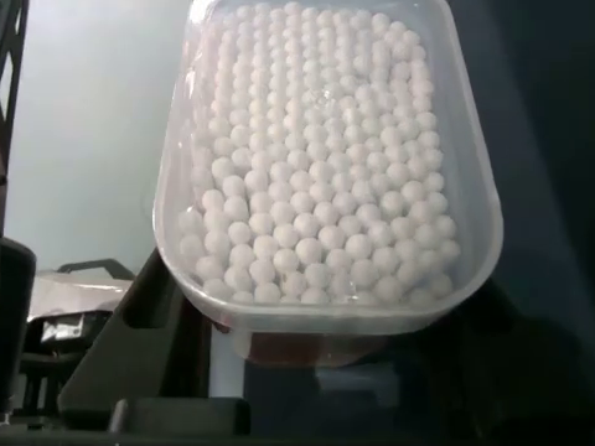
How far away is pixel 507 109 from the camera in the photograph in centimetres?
19.0

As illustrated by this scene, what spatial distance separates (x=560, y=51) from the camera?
0.20 m

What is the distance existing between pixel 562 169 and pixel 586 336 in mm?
69

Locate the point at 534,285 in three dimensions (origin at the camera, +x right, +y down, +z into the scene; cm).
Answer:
(8.8, 2.3, 15.7)

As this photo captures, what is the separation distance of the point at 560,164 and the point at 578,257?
0.04 m

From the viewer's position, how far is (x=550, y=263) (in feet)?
0.53

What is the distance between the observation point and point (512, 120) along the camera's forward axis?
0.19m

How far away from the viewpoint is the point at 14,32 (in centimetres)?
39.7

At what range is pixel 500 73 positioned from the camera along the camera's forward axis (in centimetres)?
20.0

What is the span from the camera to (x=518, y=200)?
172mm

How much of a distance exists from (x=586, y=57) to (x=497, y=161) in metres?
0.07

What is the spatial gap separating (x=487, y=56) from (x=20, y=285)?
1.446 ft

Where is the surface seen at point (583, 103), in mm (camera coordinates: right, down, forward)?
(127, -53, 189)

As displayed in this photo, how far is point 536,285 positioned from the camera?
157mm

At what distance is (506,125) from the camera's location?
187 millimetres

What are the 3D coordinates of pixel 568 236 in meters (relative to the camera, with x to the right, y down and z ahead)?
(0.104, 0.005, 0.164)
